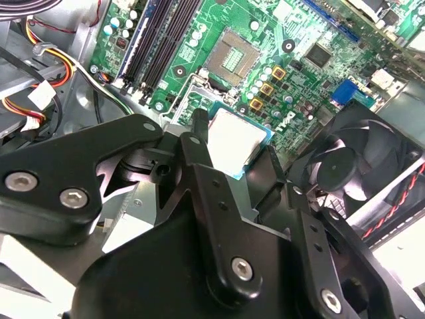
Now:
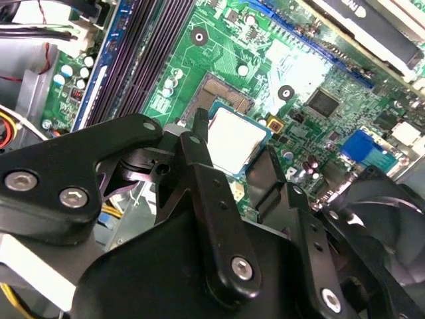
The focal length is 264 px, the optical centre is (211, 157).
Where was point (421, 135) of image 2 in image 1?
[394, 81]
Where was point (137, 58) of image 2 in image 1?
[170, 14]
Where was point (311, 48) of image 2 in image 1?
[309, 8]
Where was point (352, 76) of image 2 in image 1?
[342, 32]
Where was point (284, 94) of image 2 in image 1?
[287, 47]
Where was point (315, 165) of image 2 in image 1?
[310, 107]
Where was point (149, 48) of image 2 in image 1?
[180, 5]
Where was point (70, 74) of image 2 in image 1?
[117, 26]
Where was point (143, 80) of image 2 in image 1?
[175, 32]
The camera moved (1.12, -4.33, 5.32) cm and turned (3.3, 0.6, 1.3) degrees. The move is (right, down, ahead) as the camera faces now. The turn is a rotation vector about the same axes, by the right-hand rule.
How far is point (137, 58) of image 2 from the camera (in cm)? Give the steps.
Match in image 1: (170, 14)
Lens distortion: small
Corrected for the turn = (170, 14) rotated by (-3.3, -0.6, -1.3) degrees = (165, 34)
Parallax in x = 165 - 137 = 28 px
Pixels from centre = 165 - 211 = -46 px
Depth = (focal length * move right - pixels from centre * move ahead) / parallax = (264 * 1.12 - (-46) * 5.32) / 28 = (295.68 - (-244.72)) / 28 = 540.4 / 28 = 19.3 cm
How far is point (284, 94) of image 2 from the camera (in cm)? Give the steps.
Match in image 1: (287, 47)
Lens distortion: small
Corrected for the turn = (287, 47) rotated by (-3.3, -0.6, -1.3) degrees = (280, 63)
Parallax in y = 63 - 94 = -31 px
Pixels from centre = 63 - 157 = -94 px
Depth = (focal length * move down - pixels from centre * move ahead) / parallax = (264 * (-4.33) - (-94) * 5.32) / (-31) = (-1143.12 - (-500.08)) / (-31) = -643.04 / (-31) = 20.7 cm
